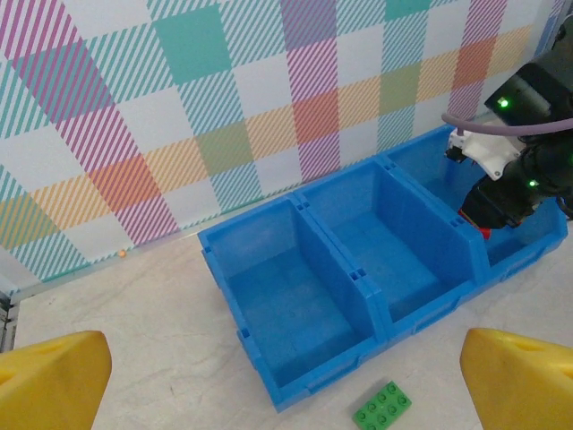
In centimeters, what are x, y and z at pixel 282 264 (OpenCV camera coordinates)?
(0.2, 7.9, 57.2)

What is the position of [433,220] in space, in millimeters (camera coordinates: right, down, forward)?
(206, 6, 474)

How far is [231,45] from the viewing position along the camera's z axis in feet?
1.633

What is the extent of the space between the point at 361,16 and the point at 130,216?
0.504 m

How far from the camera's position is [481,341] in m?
0.084

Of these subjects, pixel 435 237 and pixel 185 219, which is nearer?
pixel 435 237

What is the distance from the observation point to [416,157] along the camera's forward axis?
58.5cm

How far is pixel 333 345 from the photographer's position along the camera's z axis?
1.551 ft

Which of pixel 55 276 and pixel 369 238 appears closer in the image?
pixel 369 238

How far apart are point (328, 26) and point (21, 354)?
574 mm

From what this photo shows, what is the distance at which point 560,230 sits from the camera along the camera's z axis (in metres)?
0.476

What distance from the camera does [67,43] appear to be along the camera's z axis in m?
0.421

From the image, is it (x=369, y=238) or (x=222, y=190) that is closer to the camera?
(x=369, y=238)

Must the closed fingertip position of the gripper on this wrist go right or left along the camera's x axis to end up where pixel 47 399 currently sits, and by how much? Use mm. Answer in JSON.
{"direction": "left", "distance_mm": 48}

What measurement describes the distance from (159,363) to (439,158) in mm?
554

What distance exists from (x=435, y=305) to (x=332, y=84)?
391 mm

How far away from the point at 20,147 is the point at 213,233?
0.287 m

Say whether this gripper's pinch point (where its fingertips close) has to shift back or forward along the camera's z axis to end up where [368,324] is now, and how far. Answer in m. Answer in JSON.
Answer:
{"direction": "forward", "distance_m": 0.331}

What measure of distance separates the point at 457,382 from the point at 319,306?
0.195 meters

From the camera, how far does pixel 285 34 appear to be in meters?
0.517

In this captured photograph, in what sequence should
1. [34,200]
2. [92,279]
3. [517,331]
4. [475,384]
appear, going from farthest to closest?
[92,279]
[34,200]
[517,331]
[475,384]

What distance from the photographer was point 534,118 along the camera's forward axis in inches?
13.10

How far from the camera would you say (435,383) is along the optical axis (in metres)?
0.426

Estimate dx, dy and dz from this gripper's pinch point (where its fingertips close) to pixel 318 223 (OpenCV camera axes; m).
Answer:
(0.049, -0.025, 0.385)

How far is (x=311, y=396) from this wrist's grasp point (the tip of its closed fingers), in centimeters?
39.3

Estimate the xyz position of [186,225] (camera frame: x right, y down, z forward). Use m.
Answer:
(-0.182, 0.017, 0.676)

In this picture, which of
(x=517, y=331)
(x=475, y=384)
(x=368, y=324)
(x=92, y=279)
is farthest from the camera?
(x=92, y=279)
